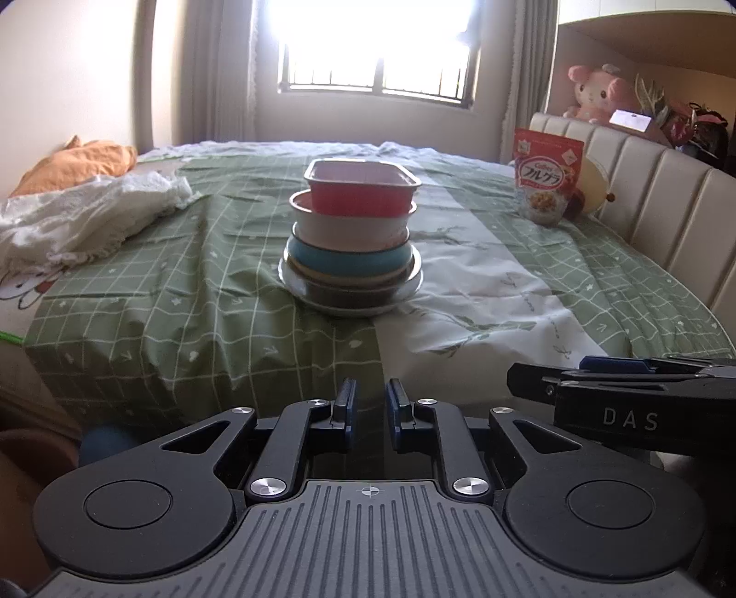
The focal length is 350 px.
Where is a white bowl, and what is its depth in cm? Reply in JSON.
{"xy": [338, 233], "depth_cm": 35.1}
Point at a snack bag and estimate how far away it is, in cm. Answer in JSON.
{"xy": [548, 163], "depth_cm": 77.8}
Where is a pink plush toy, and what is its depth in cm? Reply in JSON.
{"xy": [601, 92], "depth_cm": 112.4}
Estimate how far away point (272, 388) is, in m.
0.323
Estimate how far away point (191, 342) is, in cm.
34.0
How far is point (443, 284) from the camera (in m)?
0.485
